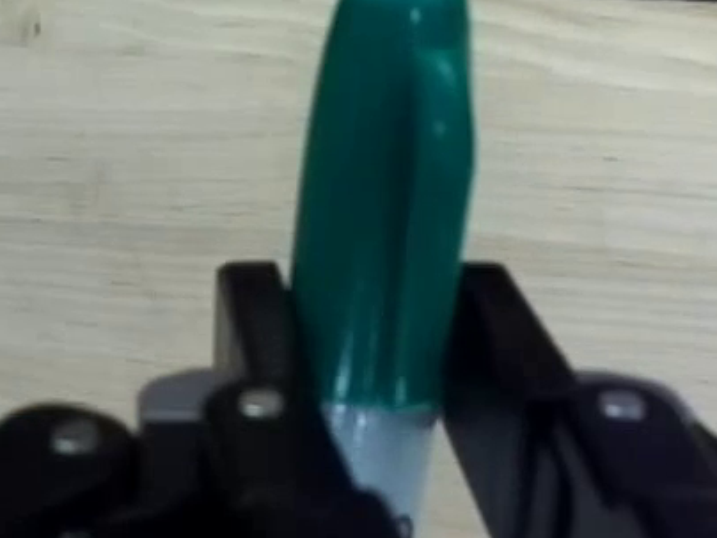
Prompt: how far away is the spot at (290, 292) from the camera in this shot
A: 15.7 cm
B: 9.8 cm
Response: A

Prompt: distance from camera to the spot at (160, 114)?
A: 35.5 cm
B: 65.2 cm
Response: A

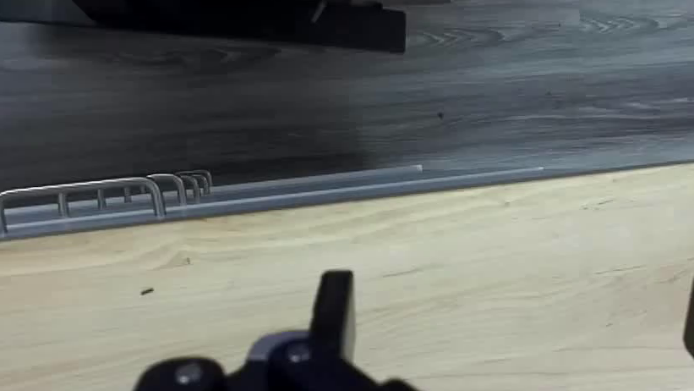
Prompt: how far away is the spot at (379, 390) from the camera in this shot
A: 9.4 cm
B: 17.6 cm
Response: A

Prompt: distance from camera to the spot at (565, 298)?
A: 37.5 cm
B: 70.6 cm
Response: A

